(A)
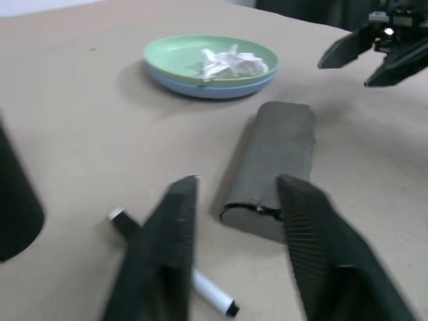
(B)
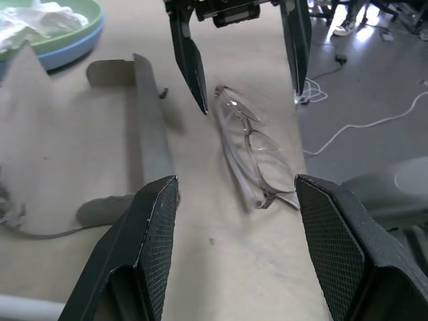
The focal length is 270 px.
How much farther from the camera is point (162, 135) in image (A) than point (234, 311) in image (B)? 149 millimeters
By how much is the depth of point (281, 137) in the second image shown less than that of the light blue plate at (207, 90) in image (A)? 96 millimeters
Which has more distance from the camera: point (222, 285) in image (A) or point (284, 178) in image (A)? Point (222, 285) in image (A)
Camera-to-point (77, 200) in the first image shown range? 207 millimeters
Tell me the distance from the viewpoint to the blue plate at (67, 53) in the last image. 254 millimeters
